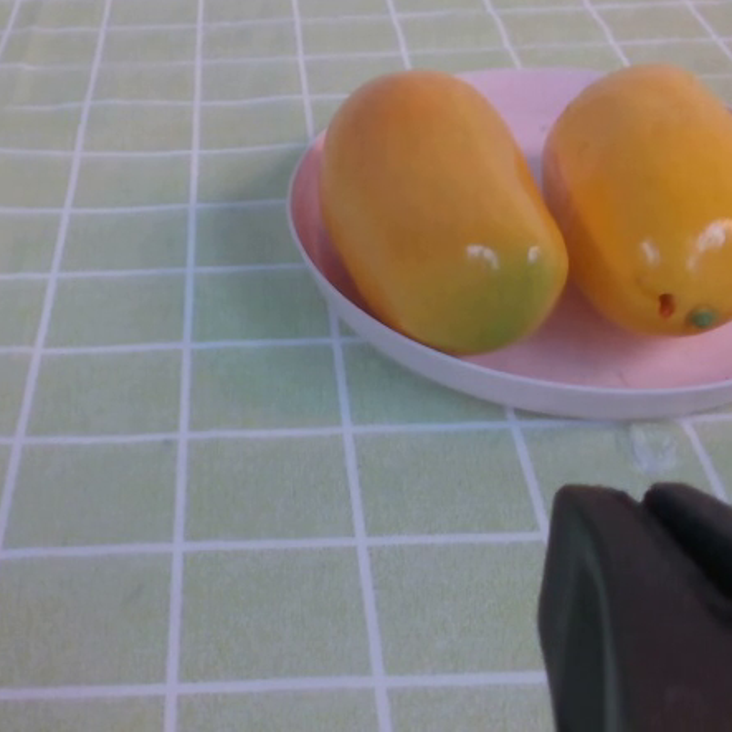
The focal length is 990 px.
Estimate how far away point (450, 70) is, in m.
0.450
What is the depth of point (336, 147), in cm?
31.8
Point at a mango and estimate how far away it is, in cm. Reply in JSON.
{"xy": [445, 237], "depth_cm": 27.2}
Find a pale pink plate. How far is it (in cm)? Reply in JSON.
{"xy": [582, 367], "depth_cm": 30.2}
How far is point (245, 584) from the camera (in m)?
0.253
